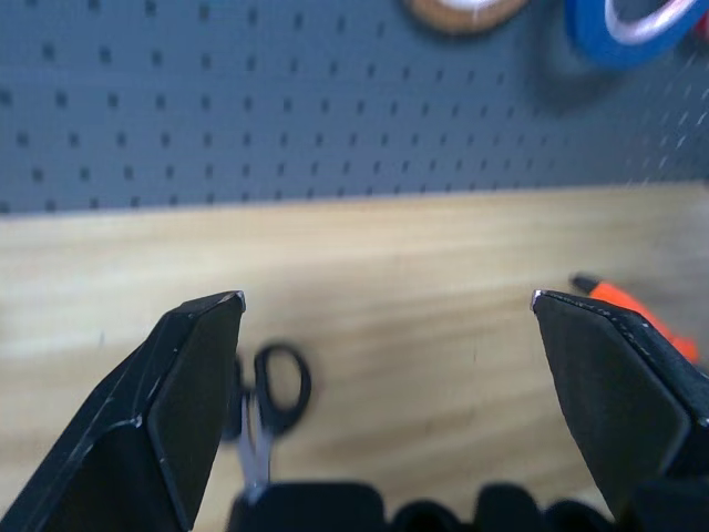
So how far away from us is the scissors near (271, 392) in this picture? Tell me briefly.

Roughly 25.9 cm from the viewpoint.

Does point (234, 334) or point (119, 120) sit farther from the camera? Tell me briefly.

Farther: point (119, 120)

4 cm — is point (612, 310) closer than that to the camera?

No

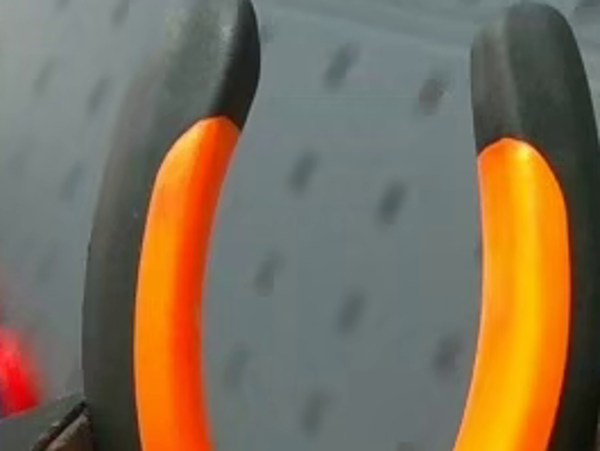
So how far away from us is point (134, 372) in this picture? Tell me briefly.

Roughly 8.4 cm from the viewpoint.

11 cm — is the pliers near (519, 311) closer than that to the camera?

Yes

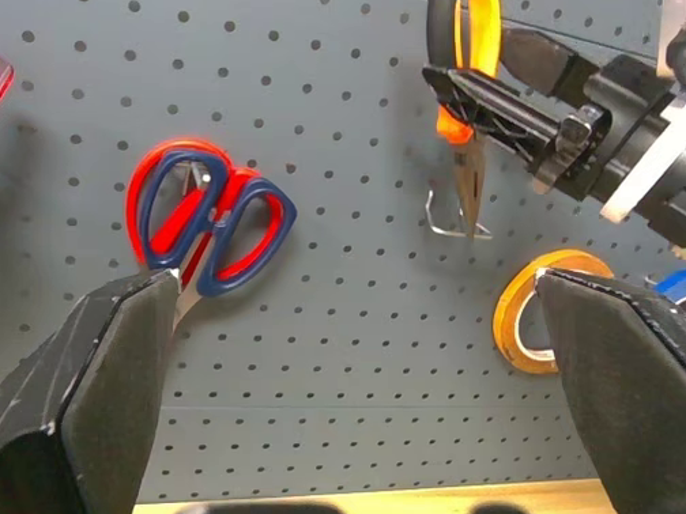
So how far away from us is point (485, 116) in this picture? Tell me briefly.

Roughly 26.6 cm from the viewpoint.

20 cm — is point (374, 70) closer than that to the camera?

No

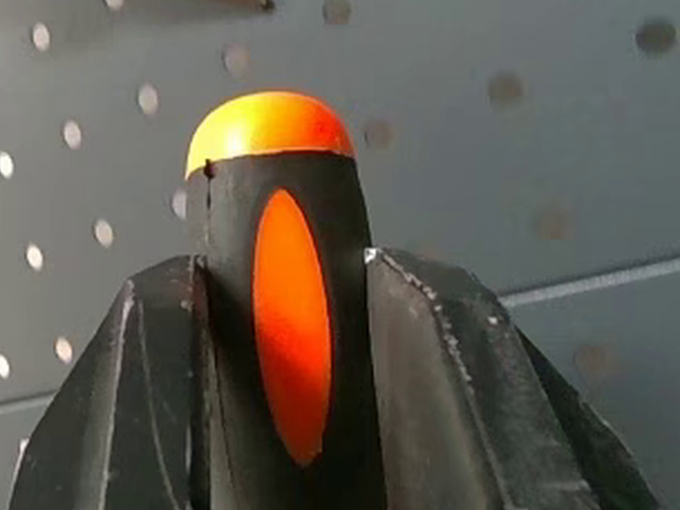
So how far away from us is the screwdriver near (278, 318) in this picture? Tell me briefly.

Roughly 9.7 cm from the viewpoint.

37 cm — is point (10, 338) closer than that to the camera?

Yes

